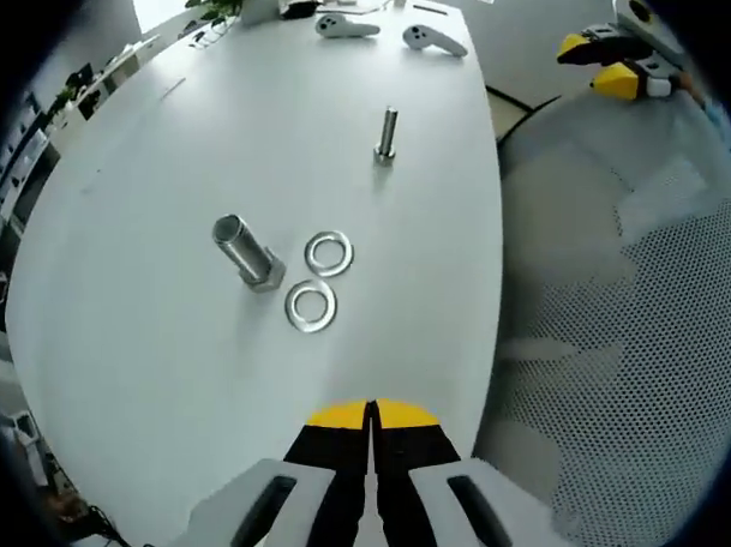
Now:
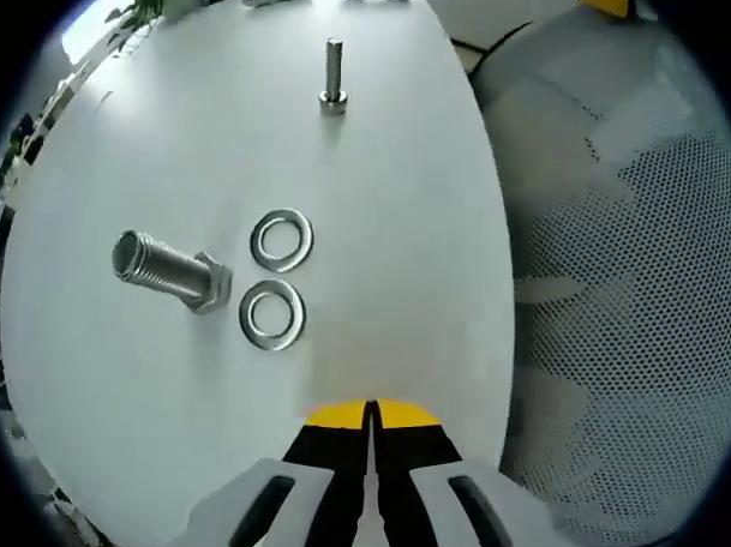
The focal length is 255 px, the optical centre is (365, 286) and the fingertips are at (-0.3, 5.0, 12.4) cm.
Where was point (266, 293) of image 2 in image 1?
[309, 289]
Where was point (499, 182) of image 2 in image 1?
[504, 245]
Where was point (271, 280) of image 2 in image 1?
[315, 280]
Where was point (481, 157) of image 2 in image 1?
[492, 221]
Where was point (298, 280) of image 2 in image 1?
[336, 285]
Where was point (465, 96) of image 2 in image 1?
[490, 164]
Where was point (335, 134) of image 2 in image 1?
[382, 182]
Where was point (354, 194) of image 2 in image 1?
[389, 233]
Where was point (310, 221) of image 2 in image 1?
[352, 245]
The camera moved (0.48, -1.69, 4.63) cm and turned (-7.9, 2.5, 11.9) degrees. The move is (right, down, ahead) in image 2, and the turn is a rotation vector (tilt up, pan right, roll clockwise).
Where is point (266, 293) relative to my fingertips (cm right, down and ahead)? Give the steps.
Match in image 1: (309, 289)
Lens distortion: too large to triangulate
Depth ≈ 12.8 cm
Right of the camera ≈ -5.3 cm
Down from the camera ≈ 0.4 cm
From the fingertips = (right, down, depth) - fingertips = (-5.3, 0.4, 12.8) - (-0.3, 5.0, 12.4) = (-5.0, -4.6, 0.4) cm
Would closing now pinch that exact spot? no
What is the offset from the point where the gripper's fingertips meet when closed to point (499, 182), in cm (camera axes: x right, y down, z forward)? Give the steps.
Match in image 1: (504, 245)
Lens distortion: too large to triangulate
Depth ≈ 17.0 cm
Right of the camera ≈ 10.7 cm
Down from the camera ≈ -8.2 cm
From the fingertips = (right, down, depth) - fingertips = (10.7, -8.2, 17.0) - (-0.3, 5.0, 12.4) = (11.0, -13.2, 4.6) cm
Would closing now pinch that exact spot? no
